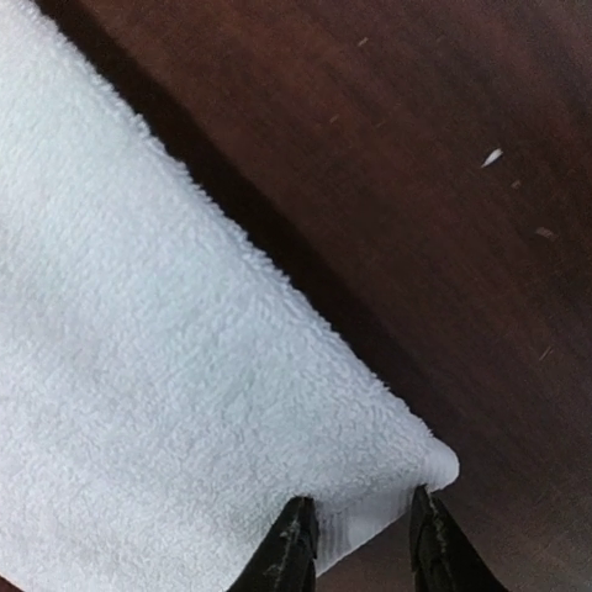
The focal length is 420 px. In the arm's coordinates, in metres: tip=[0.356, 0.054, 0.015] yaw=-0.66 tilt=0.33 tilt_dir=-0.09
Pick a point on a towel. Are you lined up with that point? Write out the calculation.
Towel: at (156, 391)
Spot straight below the gripper: (363, 515)
Error right in the picture ~ -0.041 m
Error up in the picture ~ 0.039 m
Picture right, in the arm's axes = (cos(yaw), sin(yaw)) = (cos(-0.66), sin(-0.66)) = (0.790, -0.613)
Picture up, in the arm's axes = (-sin(yaw), cos(yaw)) = (0.613, 0.790)
Move = error right * picture right + error up * picture up = -0.041 * (0.790, -0.613) + 0.039 * (0.613, 0.790) = (-0.008, 0.056) m
New position = tip + move = (0.356, 0.054) + (-0.008, 0.056) = (0.348, 0.110) m
Distance to move = sqrt((-0.008)**2 + 0.056**2) = 0.057 m
Lined up (within 0.02 m)? 0.057 >= 0.02, so no
